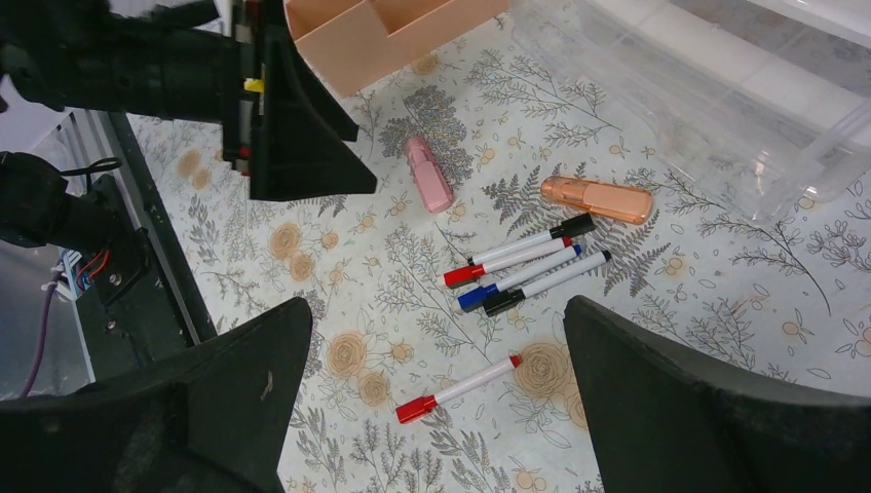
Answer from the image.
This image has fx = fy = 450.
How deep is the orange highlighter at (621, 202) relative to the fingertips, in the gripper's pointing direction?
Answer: Around 16.2 cm
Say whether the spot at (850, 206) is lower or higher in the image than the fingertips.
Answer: Higher
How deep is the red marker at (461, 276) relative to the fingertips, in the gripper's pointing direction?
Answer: Around 13.7 cm
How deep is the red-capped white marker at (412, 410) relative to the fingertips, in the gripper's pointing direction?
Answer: Around 4.5 cm
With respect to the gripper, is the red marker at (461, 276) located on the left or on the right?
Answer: Right
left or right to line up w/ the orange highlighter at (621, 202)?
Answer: Right
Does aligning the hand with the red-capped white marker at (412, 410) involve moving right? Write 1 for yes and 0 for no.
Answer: 0
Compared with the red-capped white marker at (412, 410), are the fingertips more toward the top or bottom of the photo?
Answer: Top
